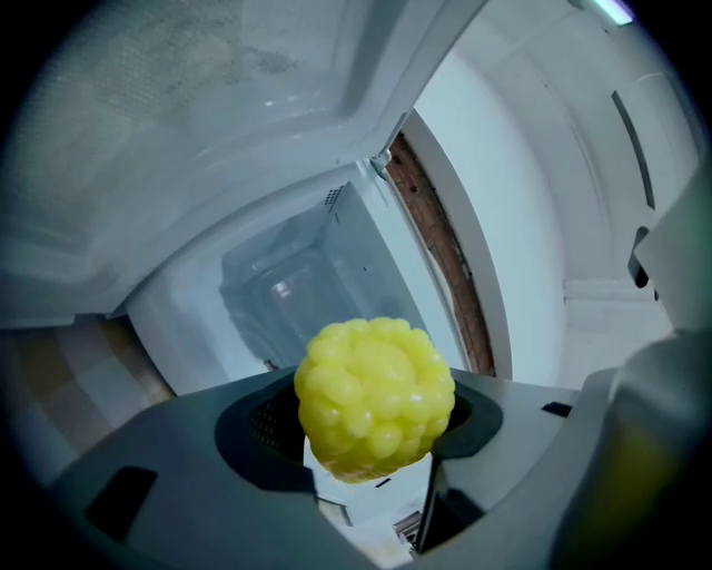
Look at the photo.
Input: distance from camera to point (231, 345)?
Output: 17.5 cm.
Input: Depth-wise, point (406, 249) or point (219, 312): which comes first?
Output: Point (406, 249).
Input: Guess how far point (346, 163) is from the lens.
Output: 10.0 cm.
